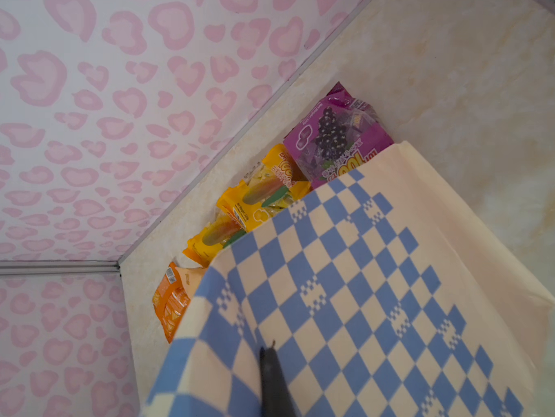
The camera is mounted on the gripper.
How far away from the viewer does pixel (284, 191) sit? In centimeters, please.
Approx. 45.9 centimeters.

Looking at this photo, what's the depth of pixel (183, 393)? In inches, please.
Approx. 2.3 inches.

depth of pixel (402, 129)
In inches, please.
Approx. 17.6 inches.

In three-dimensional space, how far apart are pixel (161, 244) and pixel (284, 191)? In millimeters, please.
Approx. 501 millimeters.

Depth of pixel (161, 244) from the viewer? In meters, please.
Approx. 0.789 meters.

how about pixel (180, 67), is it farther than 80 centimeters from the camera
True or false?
False.

